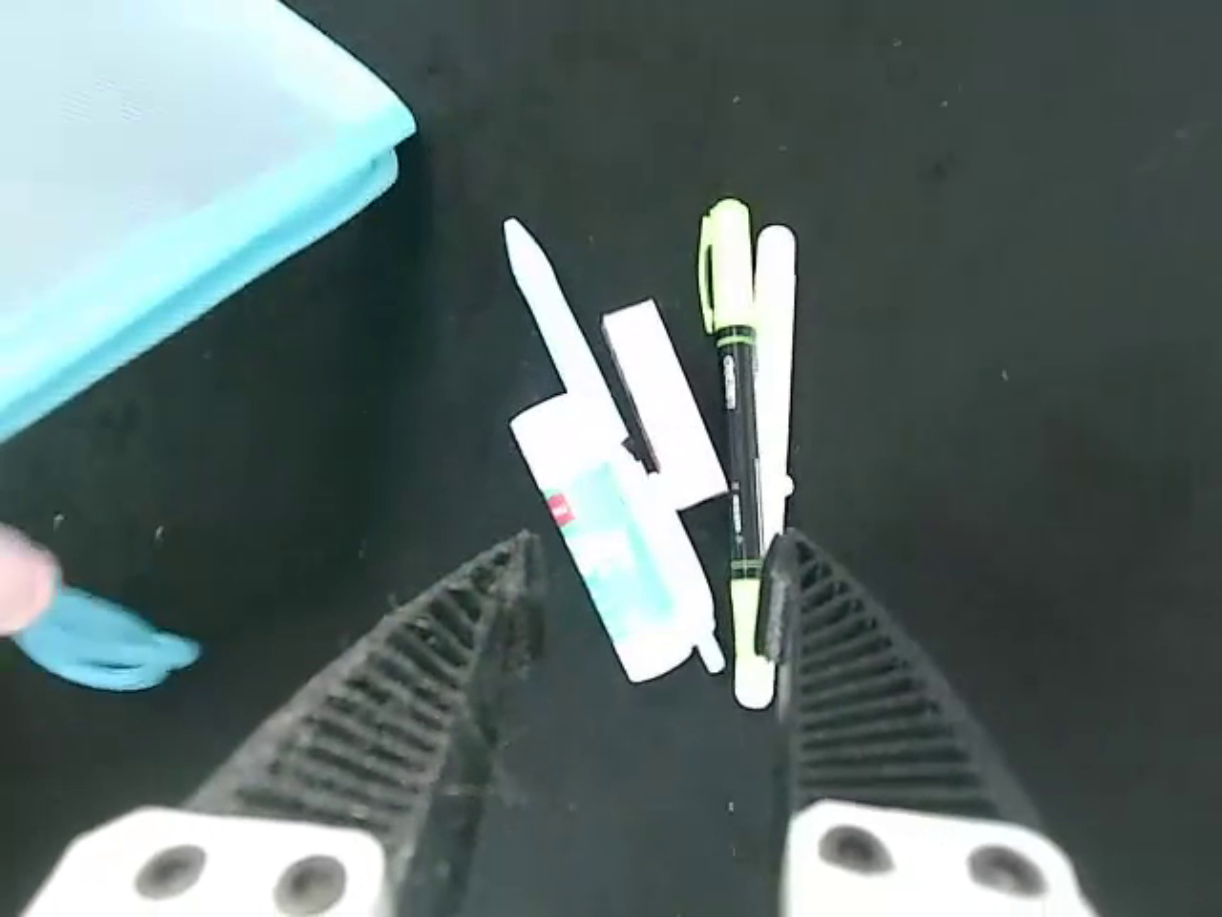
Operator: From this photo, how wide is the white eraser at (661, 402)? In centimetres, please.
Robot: 1.8 cm
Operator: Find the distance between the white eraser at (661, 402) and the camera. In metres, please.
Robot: 0.267 m
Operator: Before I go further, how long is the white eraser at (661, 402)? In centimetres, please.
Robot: 6.5 cm
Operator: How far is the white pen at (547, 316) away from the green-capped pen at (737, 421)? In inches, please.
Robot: 2.7 in
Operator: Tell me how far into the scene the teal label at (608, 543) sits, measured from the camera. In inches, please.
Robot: 10.2 in
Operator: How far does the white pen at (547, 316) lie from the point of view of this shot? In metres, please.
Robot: 0.270 m
